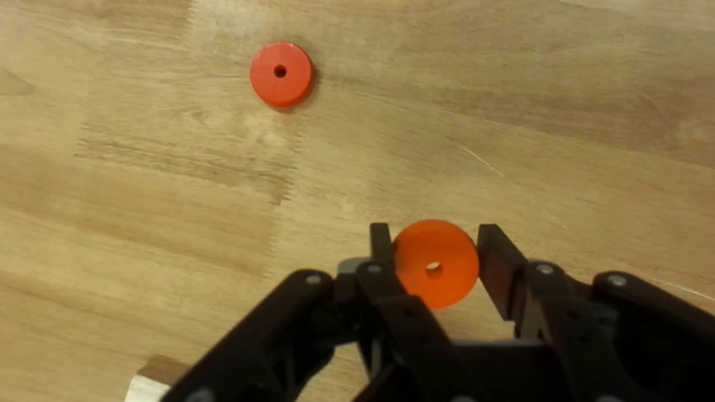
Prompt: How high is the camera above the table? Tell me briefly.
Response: The camera is at 24.5 centimeters.

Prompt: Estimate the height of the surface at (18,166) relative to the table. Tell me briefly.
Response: Its height is 0.0 centimeters.

